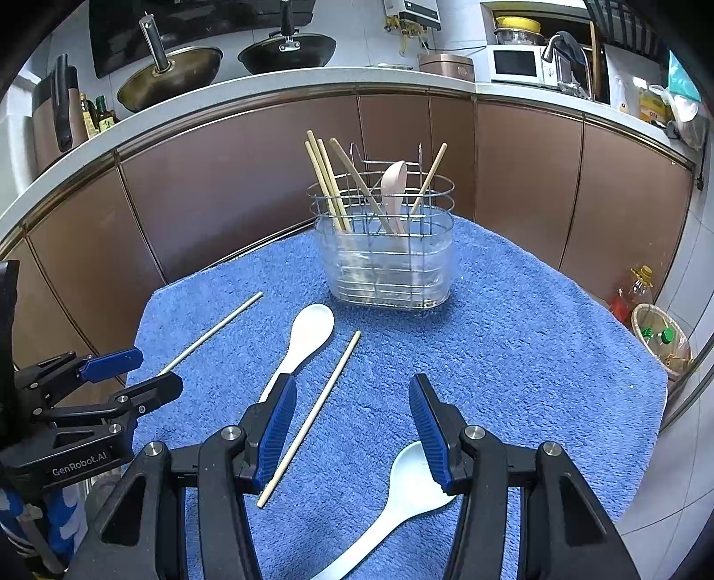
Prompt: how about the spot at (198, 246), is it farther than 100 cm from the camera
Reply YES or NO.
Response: NO

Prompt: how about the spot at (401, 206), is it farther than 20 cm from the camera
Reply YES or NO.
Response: YES

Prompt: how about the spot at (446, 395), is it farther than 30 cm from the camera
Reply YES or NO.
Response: NO

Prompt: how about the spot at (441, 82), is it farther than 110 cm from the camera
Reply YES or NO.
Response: NO

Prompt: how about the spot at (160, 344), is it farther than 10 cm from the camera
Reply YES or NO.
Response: YES

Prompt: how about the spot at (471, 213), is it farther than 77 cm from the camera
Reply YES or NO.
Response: YES

